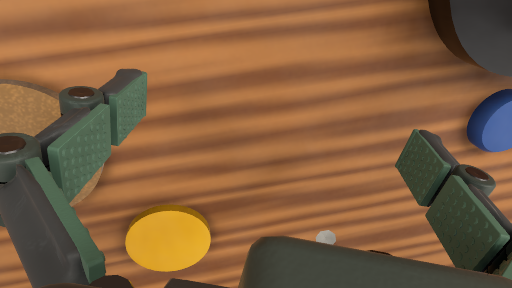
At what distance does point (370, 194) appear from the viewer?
0.991ft

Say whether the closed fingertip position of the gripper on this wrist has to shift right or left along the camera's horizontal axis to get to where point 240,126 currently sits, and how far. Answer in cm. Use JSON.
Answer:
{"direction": "left", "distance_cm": 2.3}

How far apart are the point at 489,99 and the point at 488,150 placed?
4.6 centimetres

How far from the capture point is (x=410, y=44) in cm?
23.6

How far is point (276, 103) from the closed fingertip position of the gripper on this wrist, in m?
0.07

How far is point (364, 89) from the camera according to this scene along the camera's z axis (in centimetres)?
24.7

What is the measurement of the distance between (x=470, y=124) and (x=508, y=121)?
26 millimetres

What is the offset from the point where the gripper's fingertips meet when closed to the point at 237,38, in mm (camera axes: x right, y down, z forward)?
(-24, -57, 41)

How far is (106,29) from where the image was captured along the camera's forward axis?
196 mm

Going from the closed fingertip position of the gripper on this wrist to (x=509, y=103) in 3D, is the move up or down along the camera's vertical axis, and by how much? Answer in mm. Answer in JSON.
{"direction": "up", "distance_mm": 20}

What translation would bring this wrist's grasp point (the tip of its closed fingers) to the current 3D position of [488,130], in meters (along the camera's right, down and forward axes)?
(0.181, 0.001, 0.099)

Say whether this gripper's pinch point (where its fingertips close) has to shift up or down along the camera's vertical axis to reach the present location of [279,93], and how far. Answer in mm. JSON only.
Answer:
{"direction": "up", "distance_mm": 25}

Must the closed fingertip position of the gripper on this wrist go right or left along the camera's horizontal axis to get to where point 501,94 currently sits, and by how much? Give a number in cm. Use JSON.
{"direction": "right", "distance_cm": 18.9}

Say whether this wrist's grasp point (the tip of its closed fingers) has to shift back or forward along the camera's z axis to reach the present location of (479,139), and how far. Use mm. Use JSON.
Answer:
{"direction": "forward", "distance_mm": 105}

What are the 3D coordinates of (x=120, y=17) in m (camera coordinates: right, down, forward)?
(-0.081, -0.076, 0.194)

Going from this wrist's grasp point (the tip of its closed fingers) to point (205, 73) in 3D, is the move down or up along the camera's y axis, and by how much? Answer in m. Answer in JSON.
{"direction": "up", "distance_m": 0.036}

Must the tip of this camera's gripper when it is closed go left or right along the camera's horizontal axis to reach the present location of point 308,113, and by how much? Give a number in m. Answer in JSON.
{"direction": "right", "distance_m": 0.028}

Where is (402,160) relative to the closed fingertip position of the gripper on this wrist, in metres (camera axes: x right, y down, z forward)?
(0.066, 0.021, 0.002)

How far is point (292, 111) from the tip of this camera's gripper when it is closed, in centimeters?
7.7

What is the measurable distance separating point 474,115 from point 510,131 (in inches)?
1.27
